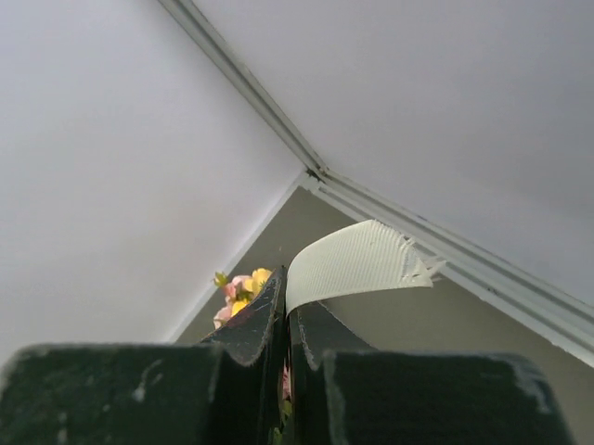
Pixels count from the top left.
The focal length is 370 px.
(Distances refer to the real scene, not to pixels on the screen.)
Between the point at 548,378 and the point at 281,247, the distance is 48 cm.
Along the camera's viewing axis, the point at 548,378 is 43 cm out.
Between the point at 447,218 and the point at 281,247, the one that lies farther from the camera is the point at 281,247.
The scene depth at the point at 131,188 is 62 cm.
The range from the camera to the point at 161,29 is 54 cm.
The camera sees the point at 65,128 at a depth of 53 cm.
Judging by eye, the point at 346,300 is 62 cm from the camera.
